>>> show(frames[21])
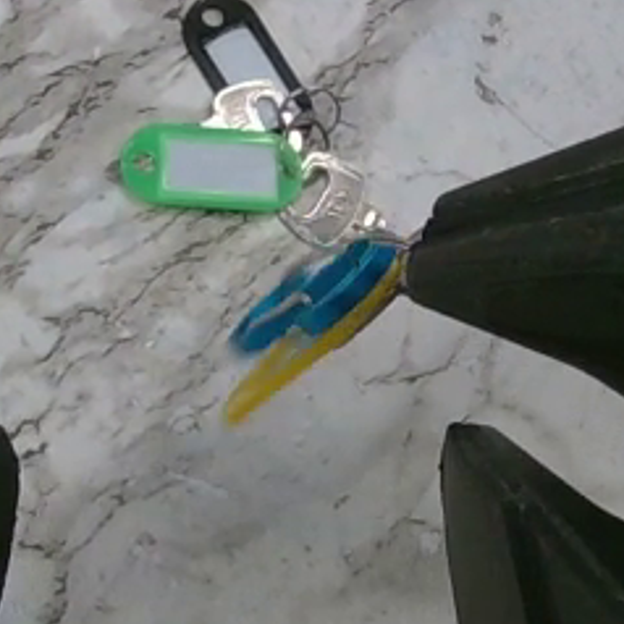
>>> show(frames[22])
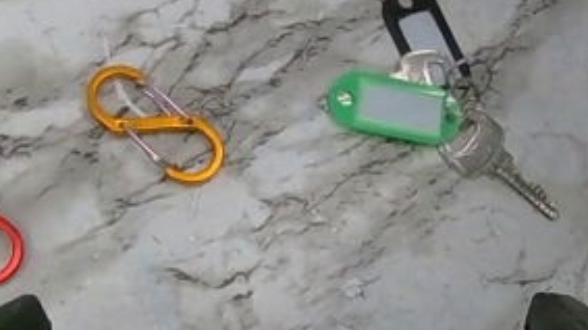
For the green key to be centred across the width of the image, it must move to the left.
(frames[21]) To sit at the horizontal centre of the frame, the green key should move right.
